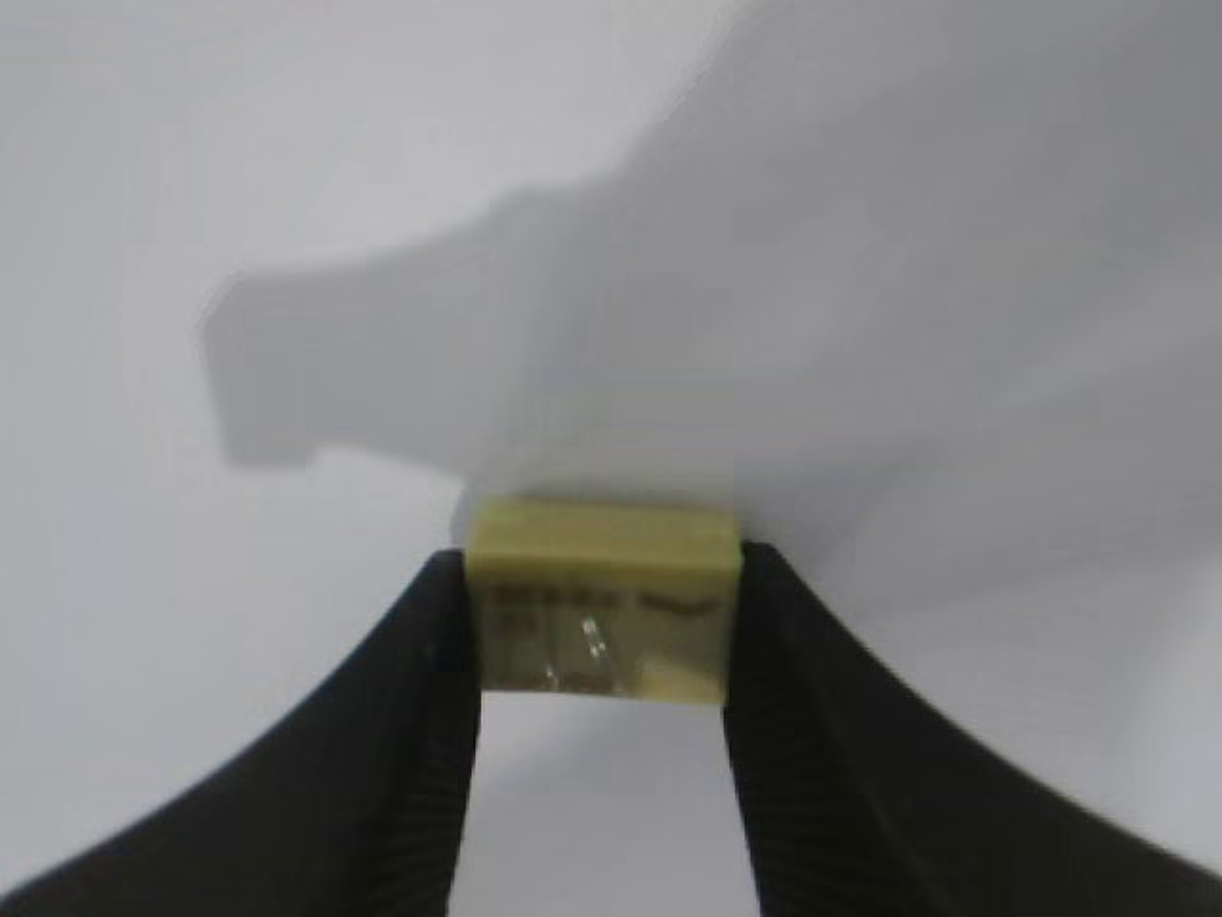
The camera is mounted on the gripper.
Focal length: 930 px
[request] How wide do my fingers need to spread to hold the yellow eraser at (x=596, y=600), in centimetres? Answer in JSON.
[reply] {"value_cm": 3.0}
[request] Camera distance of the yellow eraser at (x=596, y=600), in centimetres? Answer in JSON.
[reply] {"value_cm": 10.6}
